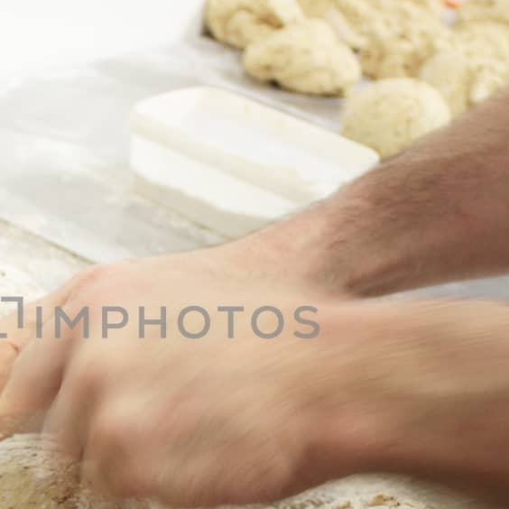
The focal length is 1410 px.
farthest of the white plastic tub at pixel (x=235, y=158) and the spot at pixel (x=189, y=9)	the spot at pixel (x=189, y=9)
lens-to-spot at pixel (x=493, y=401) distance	501 mm
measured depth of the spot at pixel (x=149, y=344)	555 mm
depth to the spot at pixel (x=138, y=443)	543 mm
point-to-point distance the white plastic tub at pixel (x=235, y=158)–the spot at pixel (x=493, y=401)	537 mm
